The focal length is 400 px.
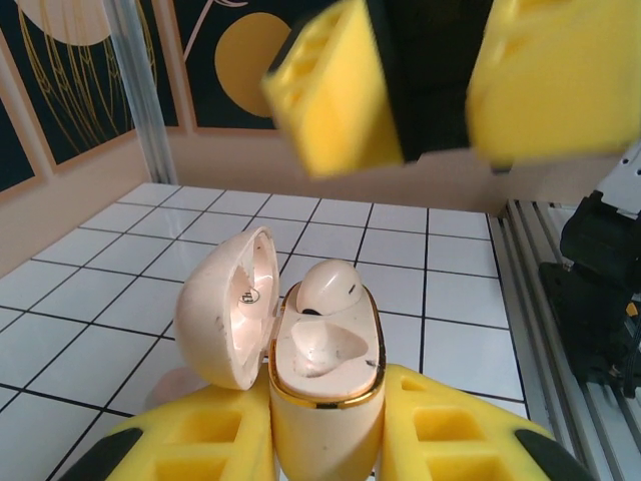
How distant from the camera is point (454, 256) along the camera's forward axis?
1.935 ft

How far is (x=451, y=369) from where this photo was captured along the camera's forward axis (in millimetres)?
416

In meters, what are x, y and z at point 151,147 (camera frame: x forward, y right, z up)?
(0.847, -0.358, 0.204)

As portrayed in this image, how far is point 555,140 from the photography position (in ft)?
0.25

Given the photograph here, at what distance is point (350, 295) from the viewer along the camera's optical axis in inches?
3.68

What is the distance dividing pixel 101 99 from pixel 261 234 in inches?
30.60

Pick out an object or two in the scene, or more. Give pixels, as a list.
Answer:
- thin gold band (382, 348)

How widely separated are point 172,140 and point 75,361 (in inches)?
21.57

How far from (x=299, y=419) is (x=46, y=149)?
72.7cm

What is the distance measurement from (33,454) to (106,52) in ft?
2.19

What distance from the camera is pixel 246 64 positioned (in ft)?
2.41

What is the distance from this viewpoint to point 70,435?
365 millimetres

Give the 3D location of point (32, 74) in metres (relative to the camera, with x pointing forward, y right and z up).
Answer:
(0.591, -0.431, 0.253)

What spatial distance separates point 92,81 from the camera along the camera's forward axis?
69.8cm

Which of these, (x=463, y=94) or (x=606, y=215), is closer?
(x=463, y=94)

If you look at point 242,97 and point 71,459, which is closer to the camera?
point 71,459

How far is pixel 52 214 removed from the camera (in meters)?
0.65

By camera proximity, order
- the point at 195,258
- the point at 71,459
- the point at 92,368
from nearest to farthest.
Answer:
the point at 71,459 < the point at 92,368 < the point at 195,258
